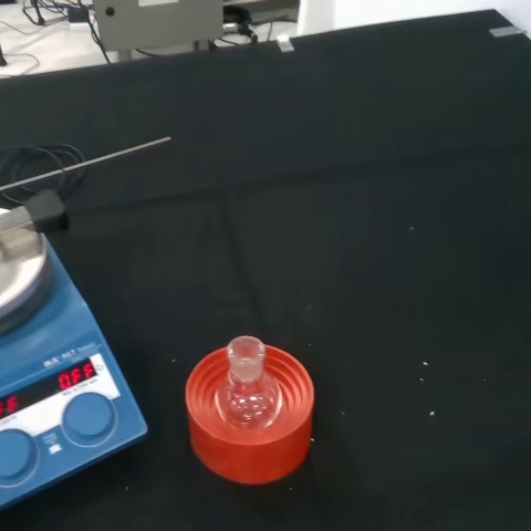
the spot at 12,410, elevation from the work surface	44 millimetres
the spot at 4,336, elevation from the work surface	59 millimetres
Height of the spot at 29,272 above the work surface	88 millimetres
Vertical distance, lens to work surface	463 millimetres
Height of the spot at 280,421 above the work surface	34 millimetres
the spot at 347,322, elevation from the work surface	0 millimetres
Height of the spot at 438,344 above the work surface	0 millimetres
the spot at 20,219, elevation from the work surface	113 millimetres
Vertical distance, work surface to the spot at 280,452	32 millimetres
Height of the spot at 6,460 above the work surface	37 millimetres
